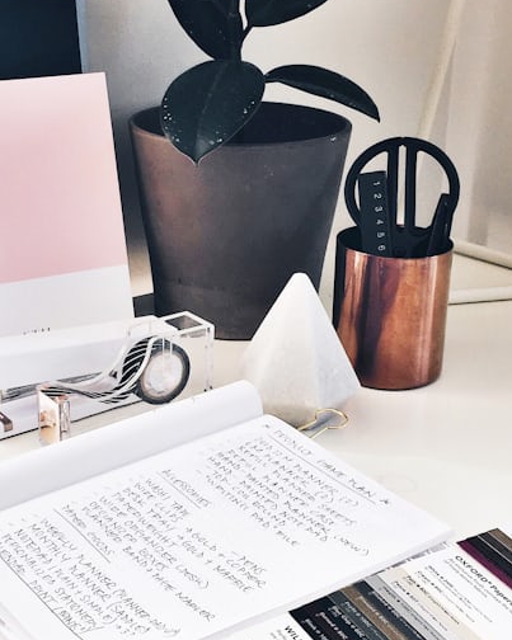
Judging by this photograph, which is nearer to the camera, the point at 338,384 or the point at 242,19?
the point at 338,384

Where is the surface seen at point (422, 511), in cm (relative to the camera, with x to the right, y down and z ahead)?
(11, 12, 66)

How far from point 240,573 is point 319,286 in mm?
501

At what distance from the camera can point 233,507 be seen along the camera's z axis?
0.66 meters

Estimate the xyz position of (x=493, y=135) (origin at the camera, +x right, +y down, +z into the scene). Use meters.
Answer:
(0.31, -0.24, 1.34)

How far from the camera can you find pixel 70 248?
94 centimetres

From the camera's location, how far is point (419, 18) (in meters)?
1.28

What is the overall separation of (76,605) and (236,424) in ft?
0.78

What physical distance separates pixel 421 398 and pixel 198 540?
1.12 ft

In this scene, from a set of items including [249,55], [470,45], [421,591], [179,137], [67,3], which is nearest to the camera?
[421,591]

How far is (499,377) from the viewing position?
95 cm

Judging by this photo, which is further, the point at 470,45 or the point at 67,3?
the point at 470,45

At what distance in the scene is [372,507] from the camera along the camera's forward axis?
2.16ft

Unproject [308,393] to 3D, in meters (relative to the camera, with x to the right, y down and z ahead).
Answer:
(0.04, 0.06, 0.81)

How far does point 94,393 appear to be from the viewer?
81cm

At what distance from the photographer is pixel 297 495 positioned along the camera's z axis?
673mm

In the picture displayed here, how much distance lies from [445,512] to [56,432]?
11.5 inches

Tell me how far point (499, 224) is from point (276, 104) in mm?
441

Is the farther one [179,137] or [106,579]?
[179,137]

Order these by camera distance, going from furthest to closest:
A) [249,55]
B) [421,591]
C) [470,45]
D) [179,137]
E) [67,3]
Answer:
[470,45]
[249,55]
[67,3]
[179,137]
[421,591]

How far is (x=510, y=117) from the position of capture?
1308 millimetres

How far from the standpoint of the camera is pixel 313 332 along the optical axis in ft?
2.67

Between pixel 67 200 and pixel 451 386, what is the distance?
0.39 m
